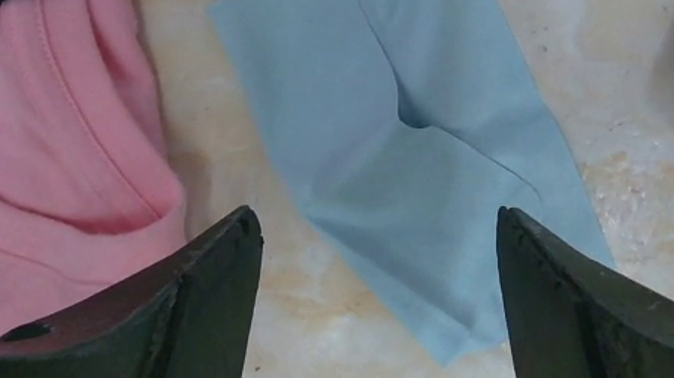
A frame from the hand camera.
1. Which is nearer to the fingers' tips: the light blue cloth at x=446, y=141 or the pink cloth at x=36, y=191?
light blue cloth
